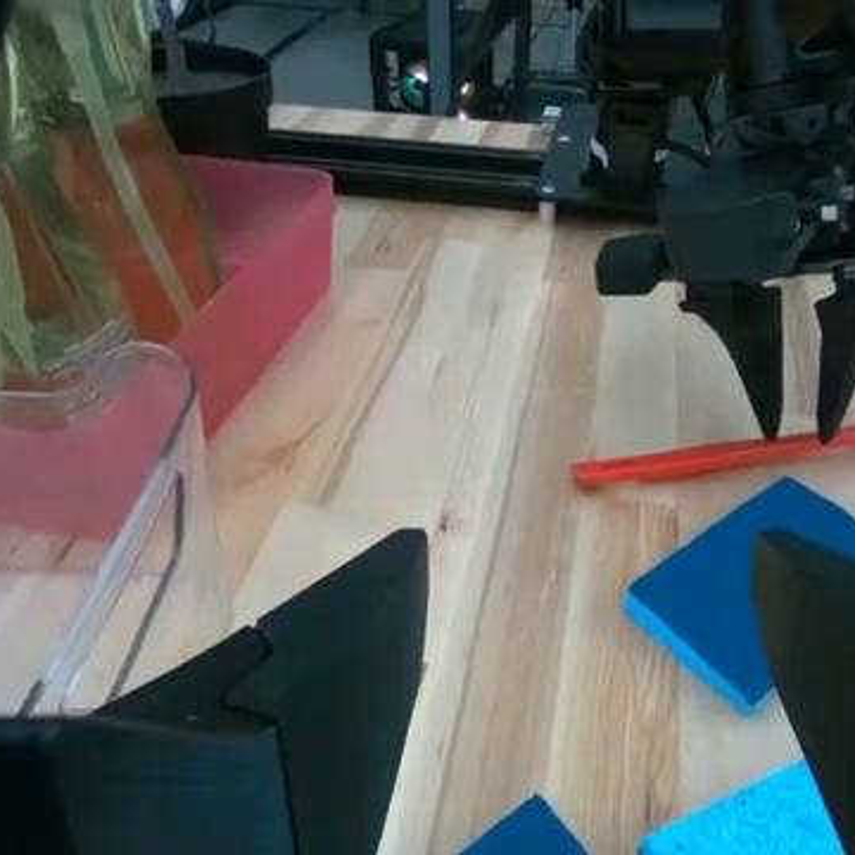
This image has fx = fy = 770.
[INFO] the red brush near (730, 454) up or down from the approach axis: down
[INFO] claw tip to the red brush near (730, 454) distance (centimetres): 27
